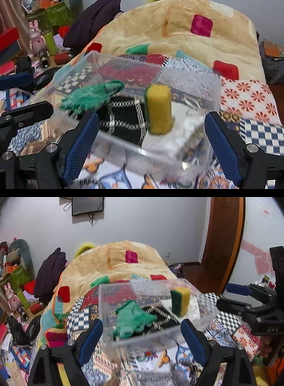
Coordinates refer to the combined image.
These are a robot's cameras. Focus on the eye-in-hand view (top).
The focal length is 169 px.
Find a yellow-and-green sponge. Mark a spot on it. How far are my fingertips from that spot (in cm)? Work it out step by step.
Where the fingertips would meet: pixel (151, 118), depth ≈ 12.9 cm
Yellow-and-green sponge: pixel (158, 112), depth ≈ 19.8 cm
Ahead = object depth - fingertip depth = 19.8 - 12.9 = 6.9 cm
Right of the fingertips ≈ 0.8 cm
Down from the fingertips ≈ 1.2 cm
Total distance = √(ahead² + right² + down²) = √(6.9² + 0.8² + 1.2²) = 7.0 cm
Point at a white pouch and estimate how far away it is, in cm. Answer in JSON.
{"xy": [177, 136], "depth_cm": 19.7}
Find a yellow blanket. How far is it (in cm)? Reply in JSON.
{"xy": [182, 33], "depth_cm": 63.8}
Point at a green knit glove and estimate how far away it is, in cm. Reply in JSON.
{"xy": [90, 98], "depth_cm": 23.9}
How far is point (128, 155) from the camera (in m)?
0.183
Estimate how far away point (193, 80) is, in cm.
27.6
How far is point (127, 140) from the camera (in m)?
0.221
